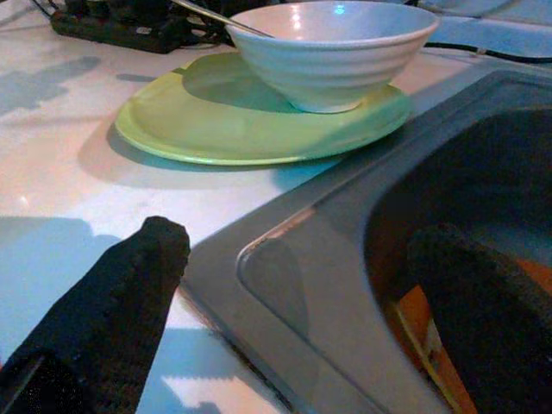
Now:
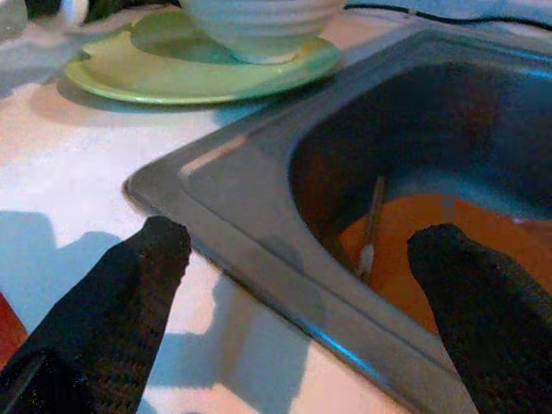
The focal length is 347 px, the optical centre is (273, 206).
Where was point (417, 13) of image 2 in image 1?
[486, 52]
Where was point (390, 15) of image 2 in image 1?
[456, 54]
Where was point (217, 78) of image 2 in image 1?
[275, 130]
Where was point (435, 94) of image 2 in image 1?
[514, 145]
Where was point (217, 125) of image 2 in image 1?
[280, 189]
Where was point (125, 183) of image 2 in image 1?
hidden
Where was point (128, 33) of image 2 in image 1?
[181, 77]
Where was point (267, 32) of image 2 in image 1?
[334, 83]
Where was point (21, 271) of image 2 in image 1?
hidden
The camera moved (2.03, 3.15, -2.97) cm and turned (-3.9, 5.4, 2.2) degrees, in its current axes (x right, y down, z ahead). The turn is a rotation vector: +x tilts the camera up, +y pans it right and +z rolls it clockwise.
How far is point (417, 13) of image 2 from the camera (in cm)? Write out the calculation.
Match in image 1: (486, 52)
Lens distortion: small
Without the rotation = (486, 52) rotated by (3.9, -5.4, -2.2) degrees = (443, 24)
Disparity in x = 443 - 417 = 26 px
Pixels from centre = 443 - 273 = 170 px
Depth = (focal length * move right - pixels from centre * move ahead) / disparity = (347 * 2.03 - 170 * (-2.97)) / 26 = (704.41 - (-504.9)) / 26 = 1209.31 / 26 = 46.5 cm
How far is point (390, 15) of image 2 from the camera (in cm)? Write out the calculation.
Match in image 1: (456, 54)
Lens distortion: small
Without the rotation = (456, 54) rotated by (3.9, -5.4, -2.2) degrees = (415, 26)
Disparity in x = 415 - 390 = 25 px
Pixels from centre = 415 - 273 = 142 px
Depth = (focal length * move right - pixels from centre * move ahead) / disparity = (347 * 2.03 - 142 * (-2.97)) / 25 = (704.41 - (-421.74)) / 25 = 1126.15 / 25 = 45.0 cm
